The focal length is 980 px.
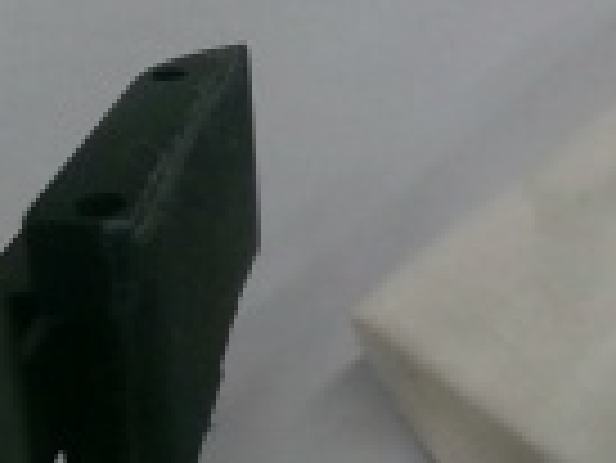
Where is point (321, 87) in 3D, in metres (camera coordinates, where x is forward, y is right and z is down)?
(0.149, 0.003, -0.022)

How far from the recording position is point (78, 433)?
8.2 cm

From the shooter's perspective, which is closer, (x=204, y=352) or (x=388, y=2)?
(x=204, y=352)

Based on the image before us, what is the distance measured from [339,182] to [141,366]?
69 mm

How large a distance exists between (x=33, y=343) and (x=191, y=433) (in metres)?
0.016

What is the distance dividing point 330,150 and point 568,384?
0.048 meters

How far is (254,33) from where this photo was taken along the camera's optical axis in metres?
0.152

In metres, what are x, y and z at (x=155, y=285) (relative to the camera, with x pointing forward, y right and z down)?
(0.079, -0.011, 0.004)

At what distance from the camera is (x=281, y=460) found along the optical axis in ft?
0.426

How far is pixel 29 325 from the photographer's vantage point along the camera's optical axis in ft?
0.265

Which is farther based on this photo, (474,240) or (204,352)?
(474,240)

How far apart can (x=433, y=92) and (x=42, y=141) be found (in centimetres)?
5.7

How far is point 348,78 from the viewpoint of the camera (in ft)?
0.490

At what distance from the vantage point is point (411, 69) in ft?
0.493

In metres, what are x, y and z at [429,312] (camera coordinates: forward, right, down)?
(0.137, 0.017, 0.011)

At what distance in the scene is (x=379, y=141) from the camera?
0.146m

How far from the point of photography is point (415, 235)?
0.141 m

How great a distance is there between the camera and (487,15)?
153 mm

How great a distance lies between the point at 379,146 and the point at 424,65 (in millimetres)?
16
